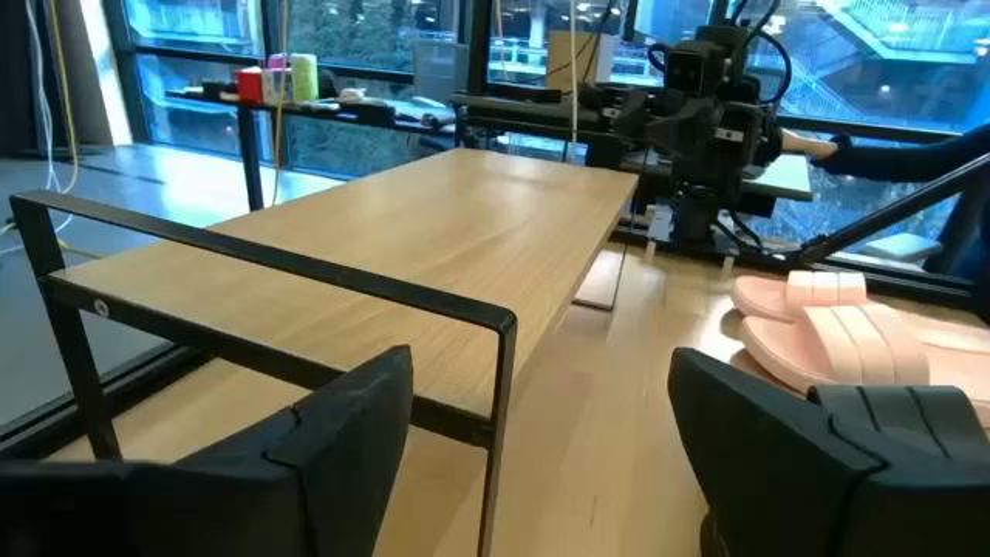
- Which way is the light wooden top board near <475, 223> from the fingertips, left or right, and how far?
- Left 27 millimeters
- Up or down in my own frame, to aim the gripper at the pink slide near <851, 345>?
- Down
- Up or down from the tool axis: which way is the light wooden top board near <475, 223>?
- Down
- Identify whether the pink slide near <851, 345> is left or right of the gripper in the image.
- Right
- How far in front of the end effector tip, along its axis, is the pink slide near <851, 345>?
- Roughly 265 millimeters
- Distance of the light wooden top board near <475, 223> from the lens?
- Roughly 341 millimeters
